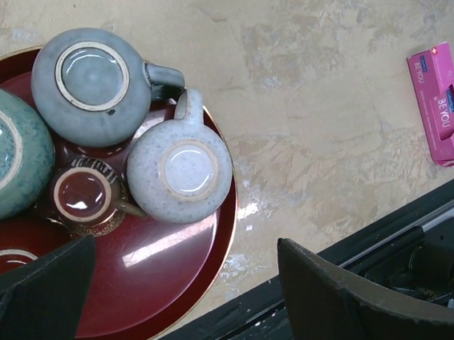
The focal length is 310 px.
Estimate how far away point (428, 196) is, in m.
0.469
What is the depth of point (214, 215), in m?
0.356
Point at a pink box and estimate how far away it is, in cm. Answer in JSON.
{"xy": [431, 67], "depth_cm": 42.1}
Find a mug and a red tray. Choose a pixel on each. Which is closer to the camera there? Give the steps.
Mug: at (93, 83), depth: about 23.6 cm
Red tray: at (157, 268), depth: about 34.1 cm
Depths: 23.6 < 34.1
Closer to the camera: mug
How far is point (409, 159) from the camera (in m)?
0.452
